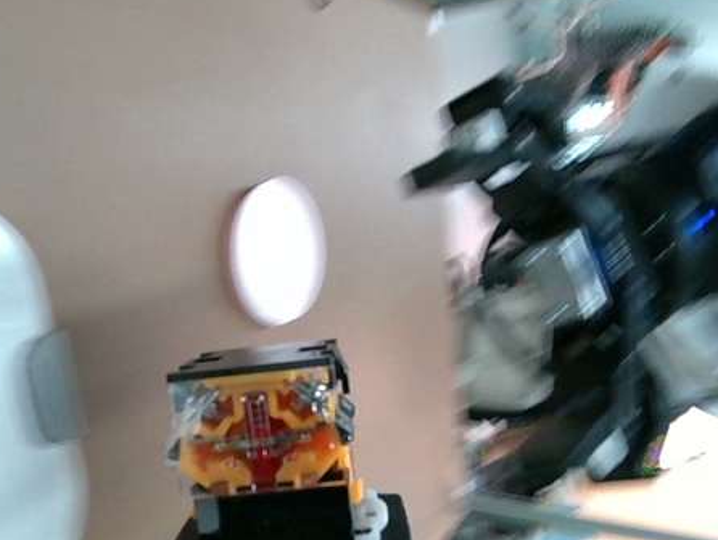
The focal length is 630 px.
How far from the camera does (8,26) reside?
0.499 metres

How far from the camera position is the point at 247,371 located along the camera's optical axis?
0.389 feet

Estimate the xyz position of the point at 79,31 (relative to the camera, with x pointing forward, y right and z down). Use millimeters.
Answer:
(560, -252, -215)

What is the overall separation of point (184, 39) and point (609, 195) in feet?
1.833

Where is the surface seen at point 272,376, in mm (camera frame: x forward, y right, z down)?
(118, -17, 20)

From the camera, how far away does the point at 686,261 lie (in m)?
0.258

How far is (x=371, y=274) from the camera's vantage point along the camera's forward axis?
1090 mm

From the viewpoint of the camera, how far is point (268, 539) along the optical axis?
11.8 cm

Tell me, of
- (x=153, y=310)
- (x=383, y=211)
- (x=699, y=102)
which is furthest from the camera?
(x=383, y=211)

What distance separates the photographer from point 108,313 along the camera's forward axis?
1.904 feet

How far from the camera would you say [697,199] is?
0.829 ft

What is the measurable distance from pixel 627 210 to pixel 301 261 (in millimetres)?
637

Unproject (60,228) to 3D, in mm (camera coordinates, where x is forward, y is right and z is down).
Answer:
(537, -261, -36)

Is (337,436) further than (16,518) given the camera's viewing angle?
No

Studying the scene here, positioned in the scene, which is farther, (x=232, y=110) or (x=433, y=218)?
(x=433, y=218)

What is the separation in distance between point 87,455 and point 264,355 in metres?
0.499

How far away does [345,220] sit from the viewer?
39.65 inches

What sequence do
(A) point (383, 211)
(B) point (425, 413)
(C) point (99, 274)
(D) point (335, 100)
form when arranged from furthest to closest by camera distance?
(B) point (425, 413) > (A) point (383, 211) > (D) point (335, 100) > (C) point (99, 274)

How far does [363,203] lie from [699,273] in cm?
82.8

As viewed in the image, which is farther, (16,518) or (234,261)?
(234,261)

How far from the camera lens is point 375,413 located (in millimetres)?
1103

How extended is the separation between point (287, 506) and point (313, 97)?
0.862 m

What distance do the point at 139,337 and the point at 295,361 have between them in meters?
0.537
